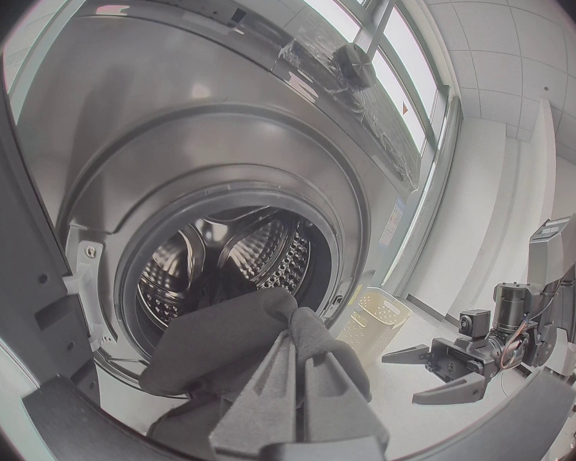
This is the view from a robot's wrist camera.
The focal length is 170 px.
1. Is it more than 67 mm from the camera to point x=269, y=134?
Yes.
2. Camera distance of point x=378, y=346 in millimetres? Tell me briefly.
Along the camera's viewing axis, point x=378, y=346 is 591 mm out.
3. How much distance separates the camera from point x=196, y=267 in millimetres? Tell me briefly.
The estimated depth of point x=196, y=267 from the camera is 426 mm.
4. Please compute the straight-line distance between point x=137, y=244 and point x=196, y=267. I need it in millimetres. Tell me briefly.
Measured in 3D, the distance from point x=137, y=244 to point x=196, y=267 is 337 mm.
